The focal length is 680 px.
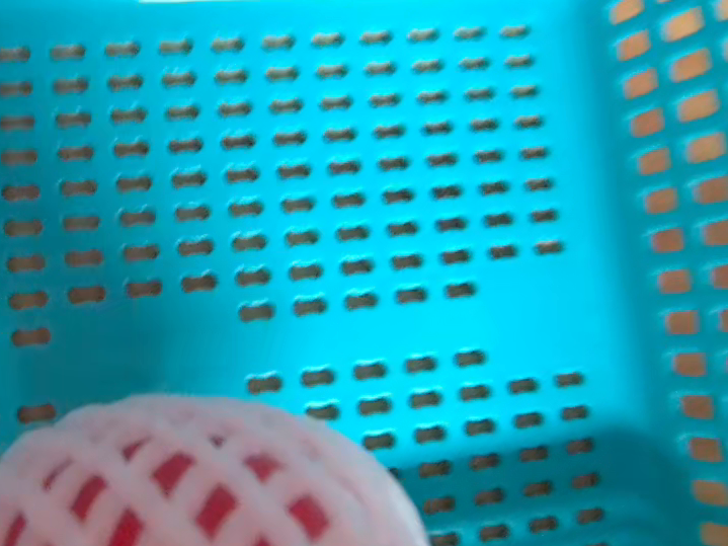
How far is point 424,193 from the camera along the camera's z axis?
211 millimetres

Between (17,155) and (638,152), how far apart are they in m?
0.18

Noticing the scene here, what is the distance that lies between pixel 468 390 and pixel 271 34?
0.368 feet

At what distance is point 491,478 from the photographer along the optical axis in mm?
212

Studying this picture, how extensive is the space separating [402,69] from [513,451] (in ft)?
0.35

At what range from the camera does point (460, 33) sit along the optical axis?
22.3cm

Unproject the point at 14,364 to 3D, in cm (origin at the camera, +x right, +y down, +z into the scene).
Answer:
(-8.9, 2.2, 16.0)

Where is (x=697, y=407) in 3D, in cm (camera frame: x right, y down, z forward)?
(8.5, 3.4, 22.0)

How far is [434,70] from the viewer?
8.63 inches

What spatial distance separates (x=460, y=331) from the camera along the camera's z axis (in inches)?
8.33

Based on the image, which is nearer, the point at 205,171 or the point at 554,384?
the point at 205,171

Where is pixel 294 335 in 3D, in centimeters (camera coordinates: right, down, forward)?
(-2.0, 1.6, 19.1)

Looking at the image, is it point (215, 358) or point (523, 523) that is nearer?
point (215, 358)

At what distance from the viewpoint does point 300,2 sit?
0.658 ft

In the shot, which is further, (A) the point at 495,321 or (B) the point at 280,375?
(A) the point at 495,321

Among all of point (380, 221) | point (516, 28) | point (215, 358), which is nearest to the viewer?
point (215, 358)

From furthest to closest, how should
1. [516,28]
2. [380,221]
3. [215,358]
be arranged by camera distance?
[516,28]
[380,221]
[215,358]

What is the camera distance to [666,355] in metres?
0.22

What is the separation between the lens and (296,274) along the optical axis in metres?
0.20

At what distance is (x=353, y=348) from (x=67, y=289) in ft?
0.27

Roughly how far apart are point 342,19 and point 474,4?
0.04 meters

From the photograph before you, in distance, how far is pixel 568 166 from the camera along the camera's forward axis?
0.754ft

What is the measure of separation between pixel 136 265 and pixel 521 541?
0.427ft
